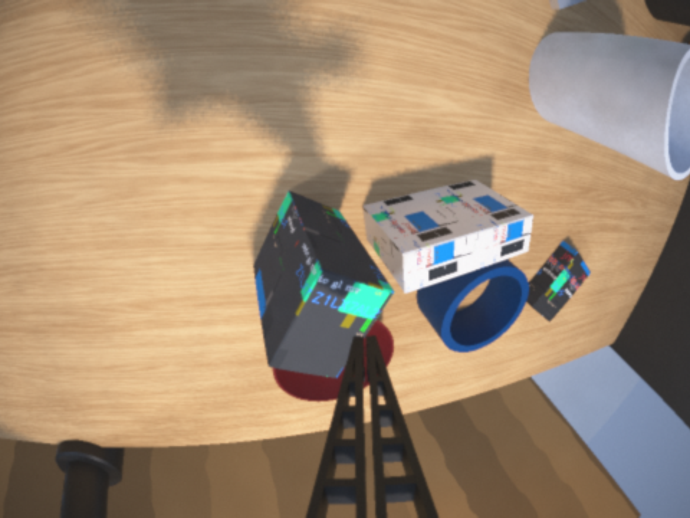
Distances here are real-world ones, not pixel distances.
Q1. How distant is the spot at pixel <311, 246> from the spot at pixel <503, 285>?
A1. 22.5 centimetres

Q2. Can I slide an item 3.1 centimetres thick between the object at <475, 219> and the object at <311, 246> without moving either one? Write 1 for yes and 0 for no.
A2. 0

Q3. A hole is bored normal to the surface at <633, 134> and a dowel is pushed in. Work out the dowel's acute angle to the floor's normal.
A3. 88°

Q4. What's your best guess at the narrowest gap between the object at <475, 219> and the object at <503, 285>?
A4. 2.7 centimetres

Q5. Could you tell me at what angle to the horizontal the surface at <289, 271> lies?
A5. 90°

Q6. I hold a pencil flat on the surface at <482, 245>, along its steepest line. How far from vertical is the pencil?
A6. 90°

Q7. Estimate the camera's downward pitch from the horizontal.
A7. 55°

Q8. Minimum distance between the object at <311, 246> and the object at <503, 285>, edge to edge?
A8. 9.8 centimetres

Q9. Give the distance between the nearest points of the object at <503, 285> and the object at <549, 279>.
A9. 4.9 centimetres

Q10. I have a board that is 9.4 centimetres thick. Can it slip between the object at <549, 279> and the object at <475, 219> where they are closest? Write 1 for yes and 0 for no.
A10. 1

